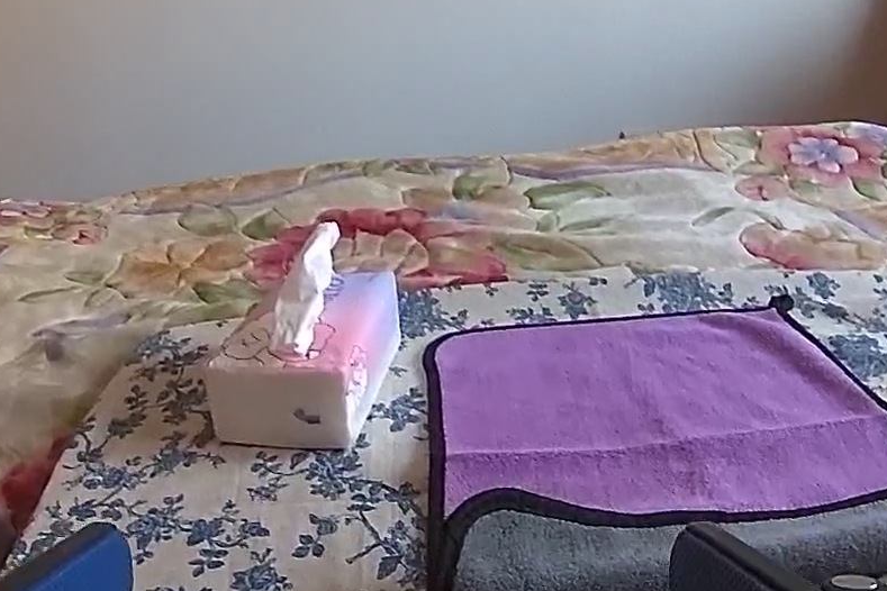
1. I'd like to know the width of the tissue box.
0.098 meters
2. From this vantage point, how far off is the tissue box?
0.481 meters
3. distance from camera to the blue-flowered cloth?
0.411 meters
